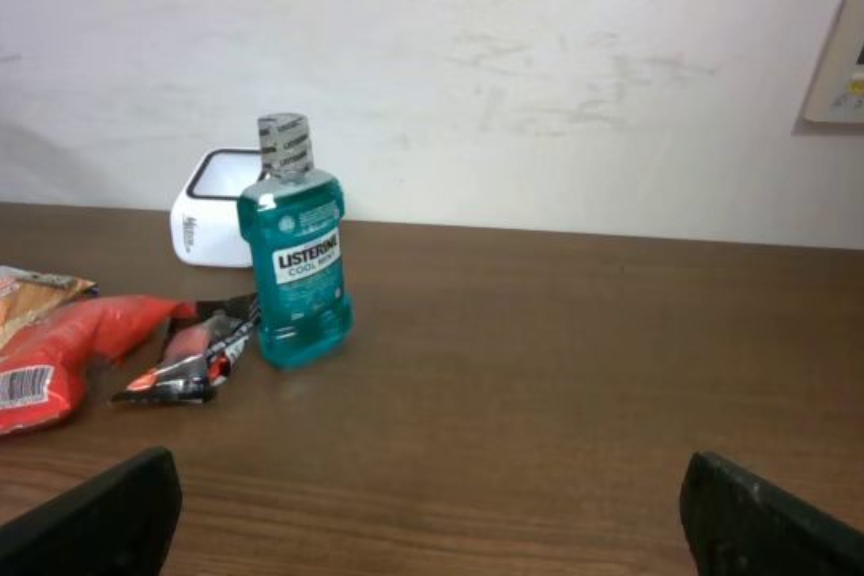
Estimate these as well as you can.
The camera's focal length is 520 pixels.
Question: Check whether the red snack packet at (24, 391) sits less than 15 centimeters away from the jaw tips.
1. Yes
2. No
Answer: 2. No

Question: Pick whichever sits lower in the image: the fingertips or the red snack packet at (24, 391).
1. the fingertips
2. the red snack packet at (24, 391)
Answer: 1. the fingertips

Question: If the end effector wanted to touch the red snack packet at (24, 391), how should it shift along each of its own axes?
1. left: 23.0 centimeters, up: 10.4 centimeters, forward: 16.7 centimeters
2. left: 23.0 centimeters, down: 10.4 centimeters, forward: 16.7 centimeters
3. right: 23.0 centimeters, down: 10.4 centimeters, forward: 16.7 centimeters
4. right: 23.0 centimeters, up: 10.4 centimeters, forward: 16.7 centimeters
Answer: 2. left: 23.0 centimeters, down: 10.4 centimeters, forward: 16.7 centimeters

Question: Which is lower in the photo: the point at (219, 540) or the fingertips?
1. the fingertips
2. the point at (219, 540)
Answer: 2. the point at (219, 540)

